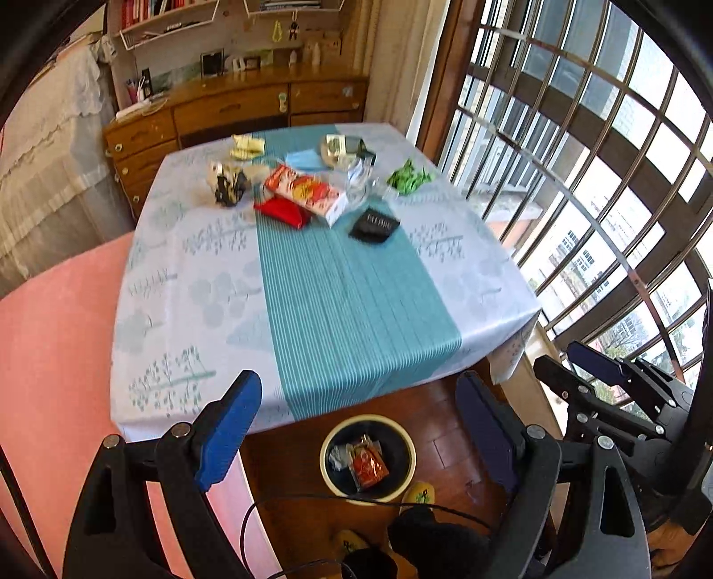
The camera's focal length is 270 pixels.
1. Figure out whether the spot at <235, 420> or the spot at <466, 266> is nearer the camera.
the spot at <235, 420>
2. between the red-and-white carton located at <307, 193> and the spot at <163, 306> which is further from camera
the red-and-white carton located at <307, 193>
3. distance camera the green wrapper located at <409, 176>
46.3 cm
4. What's nearer the camera in this picture, the spot at <302, 450> or the spot at <191, 223>?
the spot at <191, 223>
5. Find the black pouch and give the pixel.
<373, 225>
